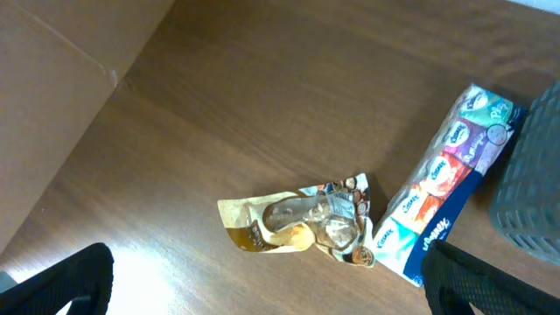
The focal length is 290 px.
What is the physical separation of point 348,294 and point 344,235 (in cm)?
9.6

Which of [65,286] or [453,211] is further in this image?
[453,211]

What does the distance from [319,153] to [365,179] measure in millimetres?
81

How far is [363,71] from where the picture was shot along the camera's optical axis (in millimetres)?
478

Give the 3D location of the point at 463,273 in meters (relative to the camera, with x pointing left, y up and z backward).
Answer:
(-0.050, -0.031, -0.077)

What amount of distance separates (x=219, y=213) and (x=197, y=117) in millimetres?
177

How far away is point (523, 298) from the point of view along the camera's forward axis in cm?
6.1

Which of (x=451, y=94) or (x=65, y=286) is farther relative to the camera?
(x=451, y=94)

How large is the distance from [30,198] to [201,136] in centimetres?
33.2

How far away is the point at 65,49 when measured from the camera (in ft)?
1.483

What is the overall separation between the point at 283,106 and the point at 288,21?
0.570ft

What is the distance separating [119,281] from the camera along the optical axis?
0.454 m

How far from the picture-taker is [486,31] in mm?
459

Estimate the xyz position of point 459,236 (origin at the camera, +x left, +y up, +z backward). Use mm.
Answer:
(-246, -107, -387)

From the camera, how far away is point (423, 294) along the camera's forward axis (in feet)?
1.236

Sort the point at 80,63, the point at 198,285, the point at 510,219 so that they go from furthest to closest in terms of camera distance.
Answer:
the point at 80,63 > the point at 198,285 > the point at 510,219

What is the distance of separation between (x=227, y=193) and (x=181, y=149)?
12.0 centimetres

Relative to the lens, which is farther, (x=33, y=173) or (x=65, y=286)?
(x=33, y=173)

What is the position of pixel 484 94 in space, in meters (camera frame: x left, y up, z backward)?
(-0.269, 0.084, -0.372)

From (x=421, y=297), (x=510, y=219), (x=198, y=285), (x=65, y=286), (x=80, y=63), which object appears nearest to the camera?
(x=65, y=286)

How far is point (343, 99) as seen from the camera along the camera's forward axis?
1.543ft

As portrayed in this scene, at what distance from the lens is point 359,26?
1.645 feet

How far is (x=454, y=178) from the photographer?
1.152 feet
